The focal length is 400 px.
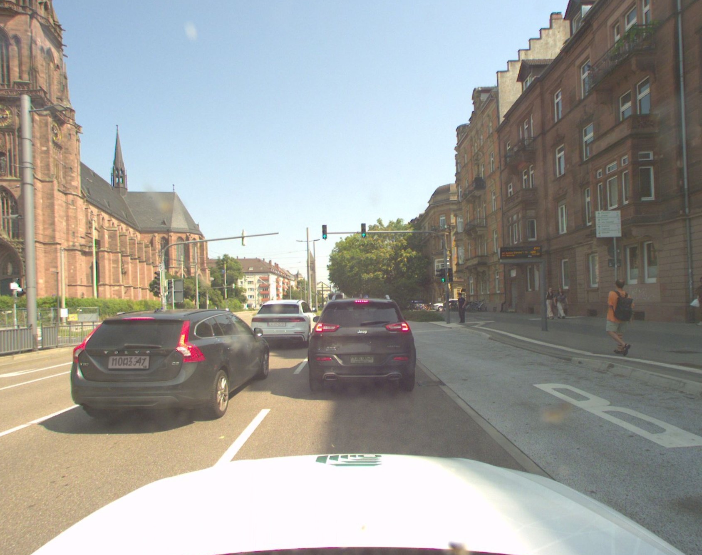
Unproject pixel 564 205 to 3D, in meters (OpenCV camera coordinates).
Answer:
(13.42, -4.41, 26.05)

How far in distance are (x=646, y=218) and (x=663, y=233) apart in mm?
914

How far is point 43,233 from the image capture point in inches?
2272

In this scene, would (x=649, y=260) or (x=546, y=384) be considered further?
(x=649, y=260)

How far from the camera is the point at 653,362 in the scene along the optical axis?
24.5 feet

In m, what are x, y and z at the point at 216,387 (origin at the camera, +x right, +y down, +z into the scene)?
(-1.77, 1.43, 5.18)

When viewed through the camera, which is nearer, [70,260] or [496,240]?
[496,240]

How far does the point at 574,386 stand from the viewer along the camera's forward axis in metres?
6.46

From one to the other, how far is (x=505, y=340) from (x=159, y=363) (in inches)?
427

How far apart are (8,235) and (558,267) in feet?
229

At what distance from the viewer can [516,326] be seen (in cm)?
1806

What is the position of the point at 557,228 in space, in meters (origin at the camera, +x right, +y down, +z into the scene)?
(13.27, -3.07, 26.46)

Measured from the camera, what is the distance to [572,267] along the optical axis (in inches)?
971

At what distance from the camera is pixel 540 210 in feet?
92.2

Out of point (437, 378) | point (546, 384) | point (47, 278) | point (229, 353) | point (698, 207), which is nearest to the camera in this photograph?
point (229, 353)

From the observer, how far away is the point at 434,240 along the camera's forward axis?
62096 millimetres

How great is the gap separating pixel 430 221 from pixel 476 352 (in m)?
57.4

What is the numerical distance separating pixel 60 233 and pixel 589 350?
2936 inches

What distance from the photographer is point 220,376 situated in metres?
5.07

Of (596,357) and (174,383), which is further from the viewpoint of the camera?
(596,357)

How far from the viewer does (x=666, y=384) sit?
20.0 feet

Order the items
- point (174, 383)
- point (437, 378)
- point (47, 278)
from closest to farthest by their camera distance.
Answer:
point (174, 383), point (437, 378), point (47, 278)

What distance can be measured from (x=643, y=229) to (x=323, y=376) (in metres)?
17.0
